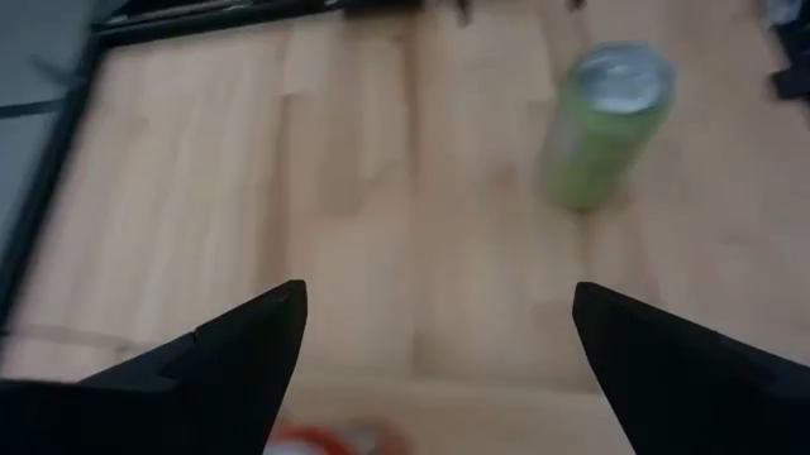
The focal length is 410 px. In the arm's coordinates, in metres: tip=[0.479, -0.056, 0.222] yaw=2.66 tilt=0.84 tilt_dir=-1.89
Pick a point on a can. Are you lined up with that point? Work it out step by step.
Can: pixel (616, 89)
Going straight down, the gripper lands at: (472, 386)
Error right in the image ~ 0.100 m
Error up in the image ~ 0.155 m
Image right, in the arm's axes = (cos(yaw), sin(yaw)) = (cos(2.66), sin(2.66)) = (-0.886, 0.463)
Image up, in the arm's axes = (-sin(yaw), cos(yaw)) = (-0.463, -0.886)
Move = error right * image right + error up * image up = 0.100 * (-0.886, 0.463) + 0.155 * (-0.463, -0.886) = (-0.160, -0.091) m
Target = tip + move = (0.479, -0.056) + (-0.160, -0.091) = (0.319, -0.147) m
Distance to move = sqrt((-0.160)**2 + (-0.091)**2) = 0.184 m
Lined up (within 0.02 m)? 0.184 >= 0.02, so no
